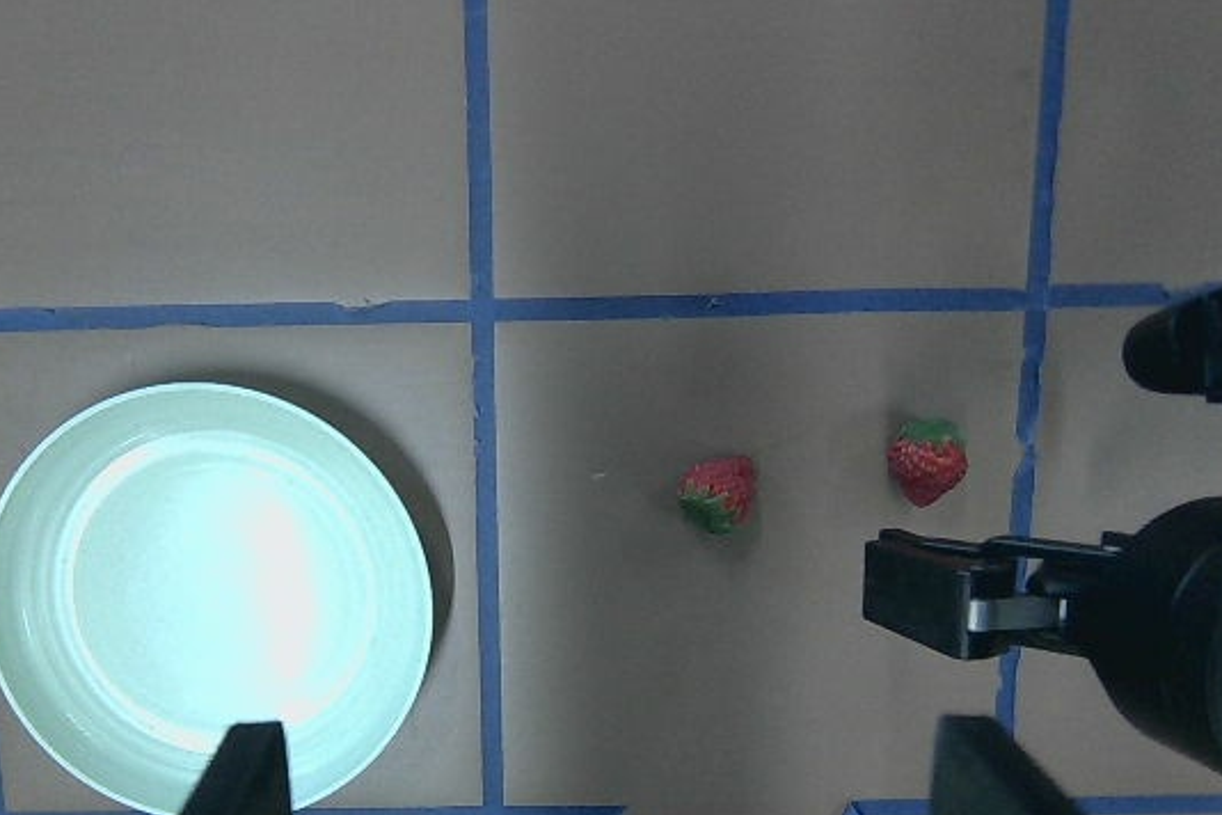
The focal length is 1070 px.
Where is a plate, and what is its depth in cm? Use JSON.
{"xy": [204, 564], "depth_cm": 47.9}
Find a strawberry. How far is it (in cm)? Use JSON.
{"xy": [927, 461], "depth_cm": 44.3}
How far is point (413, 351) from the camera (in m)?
0.464
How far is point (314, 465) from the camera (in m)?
0.465
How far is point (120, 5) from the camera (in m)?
0.438
